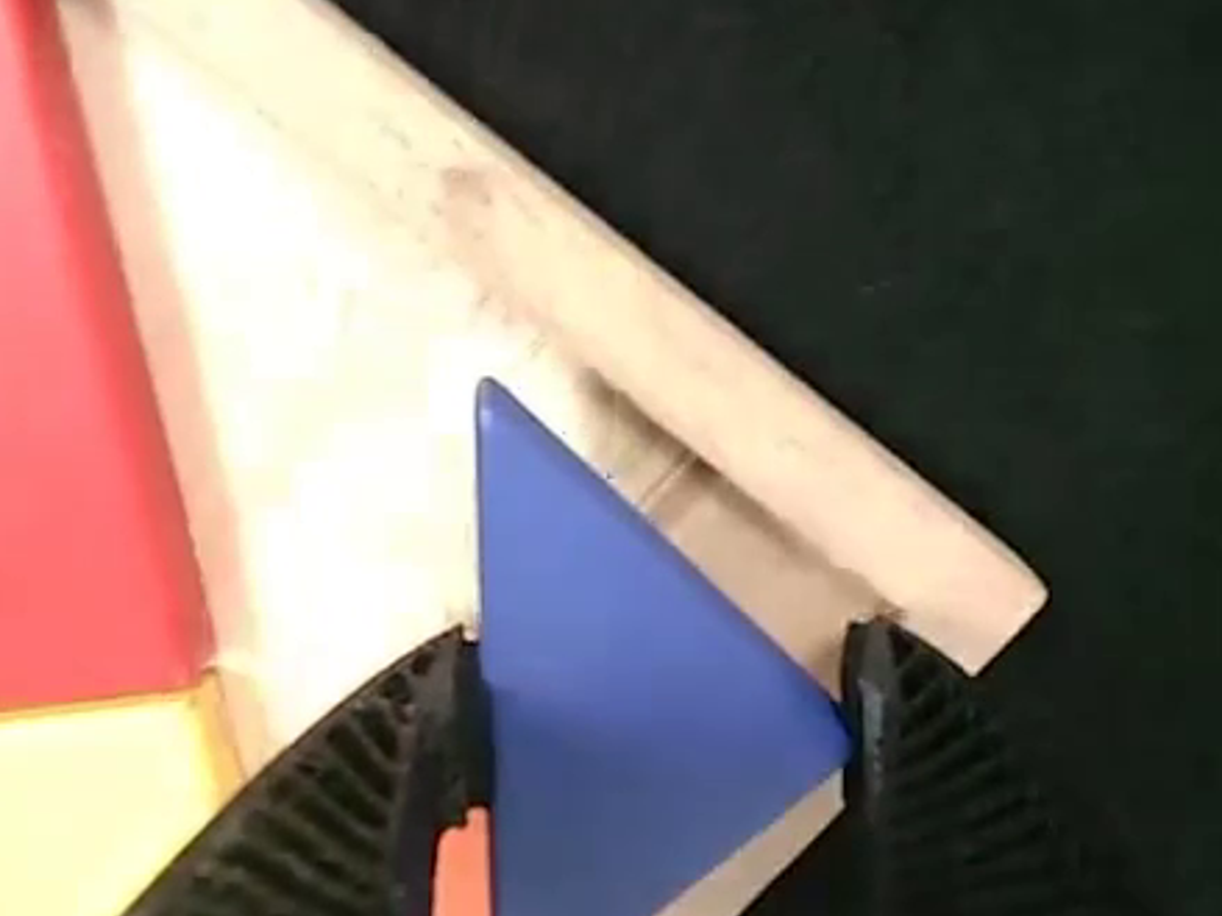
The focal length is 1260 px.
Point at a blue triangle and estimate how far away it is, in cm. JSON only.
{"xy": [661, 733], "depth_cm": 12.2}
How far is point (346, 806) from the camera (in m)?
0.103
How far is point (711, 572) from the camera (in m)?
0.129
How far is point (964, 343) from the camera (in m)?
0.125
